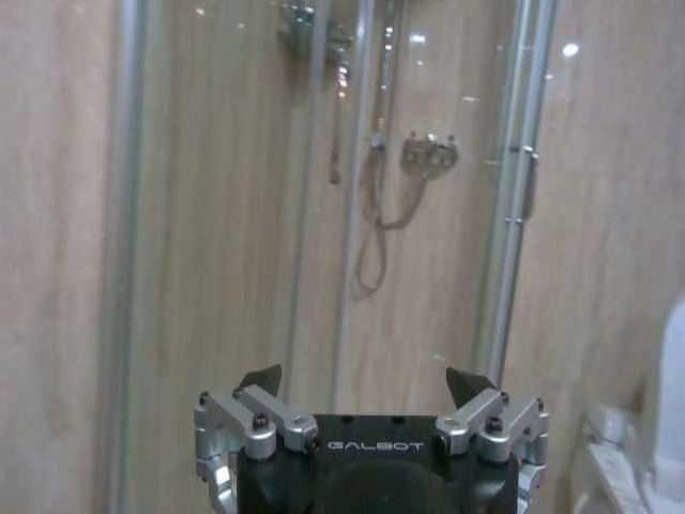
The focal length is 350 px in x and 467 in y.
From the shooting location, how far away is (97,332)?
2.273 ft

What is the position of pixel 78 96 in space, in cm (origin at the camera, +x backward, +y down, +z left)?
(-60.3, -21.7, 47.6)

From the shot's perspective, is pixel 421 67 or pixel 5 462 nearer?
pixel 5 462

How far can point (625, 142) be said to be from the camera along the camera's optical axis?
1272 millimetres

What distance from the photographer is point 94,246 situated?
2.188ft

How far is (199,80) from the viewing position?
33.35 inches

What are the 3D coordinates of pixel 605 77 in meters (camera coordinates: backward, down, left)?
(-1.274, -0.509, -0.944)

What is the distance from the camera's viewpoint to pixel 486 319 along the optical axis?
42.18 inches

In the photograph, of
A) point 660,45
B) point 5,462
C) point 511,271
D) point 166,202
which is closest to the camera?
point 5,462

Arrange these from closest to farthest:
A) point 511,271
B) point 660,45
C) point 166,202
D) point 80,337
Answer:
1. point 80,337
2. point 166,202
3. point 511,271
4. point 660,45

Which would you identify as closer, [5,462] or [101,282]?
[5,462]

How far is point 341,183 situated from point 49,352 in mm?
565

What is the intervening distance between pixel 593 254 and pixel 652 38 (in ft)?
1.985

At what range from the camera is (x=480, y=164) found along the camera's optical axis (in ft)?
4.441

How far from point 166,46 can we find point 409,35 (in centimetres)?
96.8

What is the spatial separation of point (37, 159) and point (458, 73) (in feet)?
4.282

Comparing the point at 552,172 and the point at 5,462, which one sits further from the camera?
the point at 552,172

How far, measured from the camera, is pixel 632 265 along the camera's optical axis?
50.41 inches

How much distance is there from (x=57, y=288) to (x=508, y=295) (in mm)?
1050

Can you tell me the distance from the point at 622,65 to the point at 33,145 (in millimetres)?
1707

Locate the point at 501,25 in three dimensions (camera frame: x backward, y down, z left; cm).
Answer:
(-131.9, -67.8, -58.2)

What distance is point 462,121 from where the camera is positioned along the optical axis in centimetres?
136.1

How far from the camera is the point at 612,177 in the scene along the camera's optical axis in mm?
1283
